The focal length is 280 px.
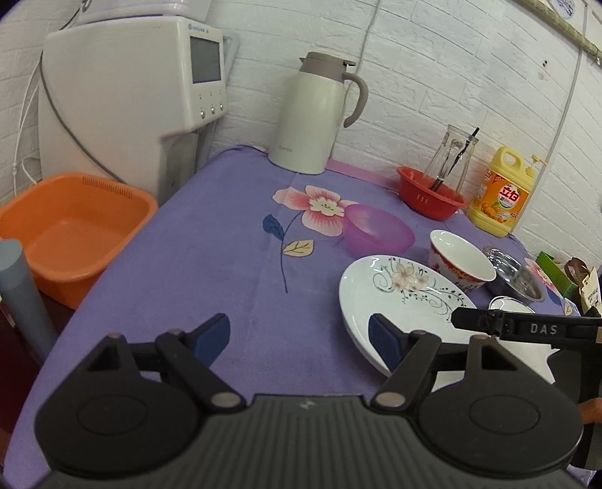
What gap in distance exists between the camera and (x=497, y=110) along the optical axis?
572mm

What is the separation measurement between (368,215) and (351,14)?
19.94 inches

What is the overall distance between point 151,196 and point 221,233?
263 mm

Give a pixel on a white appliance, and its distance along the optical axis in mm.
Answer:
[128,98], 375 mm

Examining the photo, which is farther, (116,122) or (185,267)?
(116,122)

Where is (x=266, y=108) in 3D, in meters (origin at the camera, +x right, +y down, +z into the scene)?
(-0.105, -0.345, 0.614)

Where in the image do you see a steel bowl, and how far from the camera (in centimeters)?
(516, 275), 40.2 centimeters

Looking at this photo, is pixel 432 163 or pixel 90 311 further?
pixel 432 163

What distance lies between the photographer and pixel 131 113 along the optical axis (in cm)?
39.3

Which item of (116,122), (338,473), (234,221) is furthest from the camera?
(116,122)

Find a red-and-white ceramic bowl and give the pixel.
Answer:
[459, 260]

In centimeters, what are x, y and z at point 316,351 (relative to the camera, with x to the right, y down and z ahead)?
(0.5, 8.3, 22.1)

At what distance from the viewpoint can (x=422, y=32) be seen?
48.3cm

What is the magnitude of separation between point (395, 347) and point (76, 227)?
656mm

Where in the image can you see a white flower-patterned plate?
(406, 301)

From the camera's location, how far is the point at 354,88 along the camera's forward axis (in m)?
0.582

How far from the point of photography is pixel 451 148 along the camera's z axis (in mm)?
508

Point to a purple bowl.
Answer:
[378, 230]

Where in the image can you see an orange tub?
(68, 233)

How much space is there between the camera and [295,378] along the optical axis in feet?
0.636

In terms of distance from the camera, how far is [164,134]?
0.424 metres

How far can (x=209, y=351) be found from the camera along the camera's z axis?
110mm

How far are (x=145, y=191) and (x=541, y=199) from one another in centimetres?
113.9
